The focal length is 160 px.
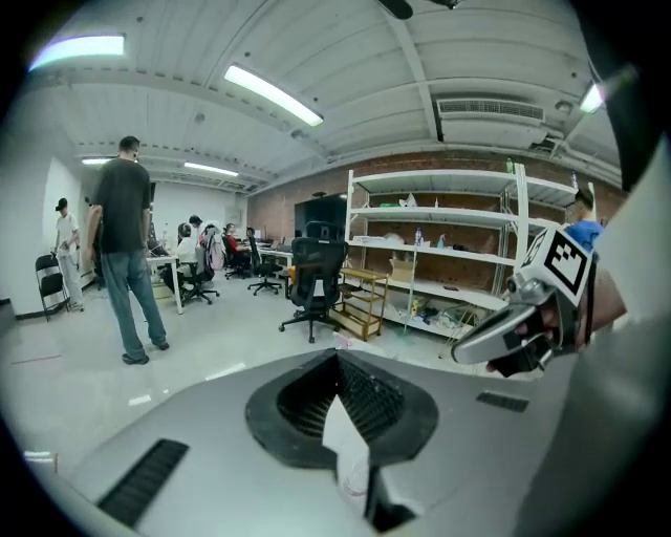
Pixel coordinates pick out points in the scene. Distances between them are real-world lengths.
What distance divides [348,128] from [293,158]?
157.7 cm

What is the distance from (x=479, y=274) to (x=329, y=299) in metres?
1.963

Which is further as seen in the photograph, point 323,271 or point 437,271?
point 437,271

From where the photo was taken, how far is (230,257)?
3393 mm

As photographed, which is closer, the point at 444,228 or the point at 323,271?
the point at 323,271

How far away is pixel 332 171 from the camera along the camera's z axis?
2.817 m

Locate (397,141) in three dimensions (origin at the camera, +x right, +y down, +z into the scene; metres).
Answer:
(1.130, -2.248, 2.148)

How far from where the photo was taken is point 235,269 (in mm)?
3811

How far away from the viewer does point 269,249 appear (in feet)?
11.302

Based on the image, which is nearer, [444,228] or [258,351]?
[258,351]

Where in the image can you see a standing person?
(125, 245)

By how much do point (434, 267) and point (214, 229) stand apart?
326.3 cm

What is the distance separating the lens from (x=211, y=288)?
261.7 centimetres

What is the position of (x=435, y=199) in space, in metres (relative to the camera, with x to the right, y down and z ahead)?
(1.430, -0.992, 1.849)

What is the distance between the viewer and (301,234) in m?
2.724

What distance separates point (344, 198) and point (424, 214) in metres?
1.086

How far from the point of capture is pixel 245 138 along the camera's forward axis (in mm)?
2169

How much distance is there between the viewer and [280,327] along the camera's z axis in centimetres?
160.8
